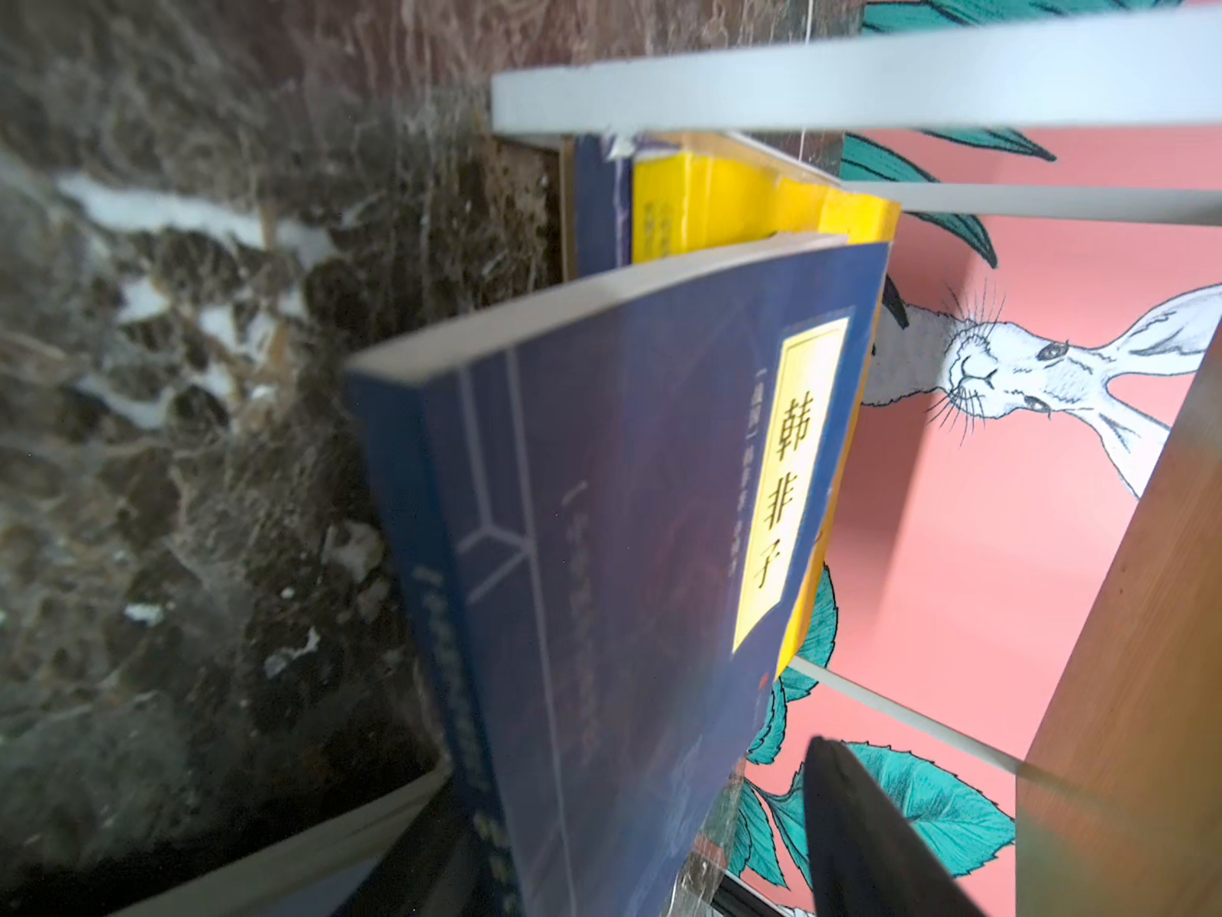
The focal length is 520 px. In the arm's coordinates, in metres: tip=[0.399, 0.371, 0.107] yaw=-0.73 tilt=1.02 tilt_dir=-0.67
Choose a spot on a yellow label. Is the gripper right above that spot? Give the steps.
Yellow label: at (807, 351)
Going straight down, the gripper lands at: (366, 605)
Gap right in the picture ≈ 0.067 m
Gap up in the picture ≈ 0.060 m
Picture right, in the arm's axes = (cos(yaw), sin(yaw)) = (cos(-0.73), sin(-0.73)) = (0.745, -0.667)
Picture up, in the arm's axes = (-sin(yaw), cos(yaw)) = (0.667, 0.745)
Move = gap right * picture right + gap up * picture up = 0.067 * (0.745, -0.667) + 0.060 * (0.667, 0.745) = (0.090, 0.000) m
New position = tip + move = (0.399, 0.371) + (0.090, 0.000) = (0.489, 0.371) m
Length of the move = sqrt(0.090^2 + 0.000^2) = 0.090 m
Lined up (within 0.02 m)? 0.090 >= 0.02, so no
